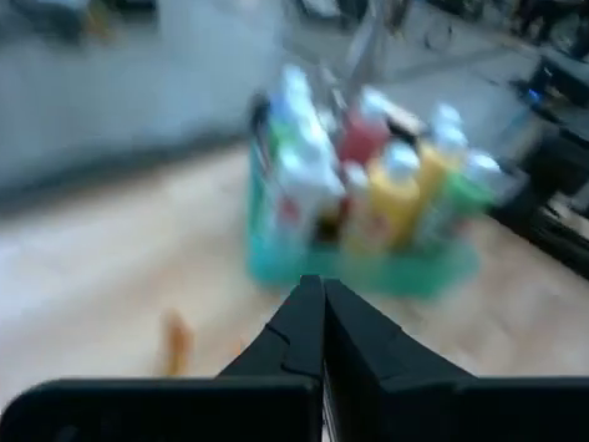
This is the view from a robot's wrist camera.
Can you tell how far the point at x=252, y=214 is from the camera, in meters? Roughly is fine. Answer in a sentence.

Relative to the camera, the point at x=252, y=214 sits at a depth of 0.45 meters.

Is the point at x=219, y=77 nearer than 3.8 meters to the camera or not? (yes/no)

yes

